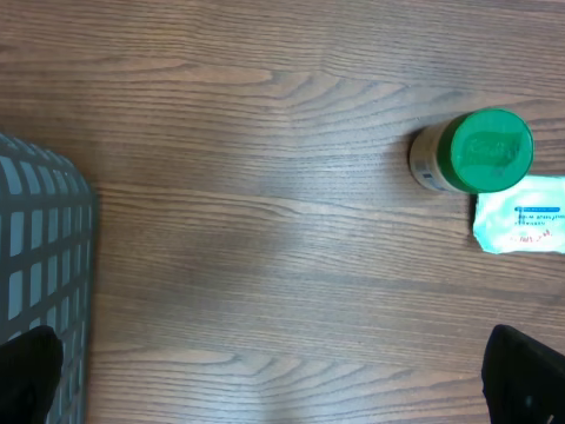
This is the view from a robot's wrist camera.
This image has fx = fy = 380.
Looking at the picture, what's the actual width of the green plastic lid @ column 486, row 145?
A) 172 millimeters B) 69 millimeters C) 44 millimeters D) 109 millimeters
B
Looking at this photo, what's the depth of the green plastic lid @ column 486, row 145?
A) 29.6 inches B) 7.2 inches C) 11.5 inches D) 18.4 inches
C
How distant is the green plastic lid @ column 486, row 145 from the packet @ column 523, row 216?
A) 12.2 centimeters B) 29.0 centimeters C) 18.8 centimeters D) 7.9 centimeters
A
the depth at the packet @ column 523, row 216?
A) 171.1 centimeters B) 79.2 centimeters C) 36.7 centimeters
C
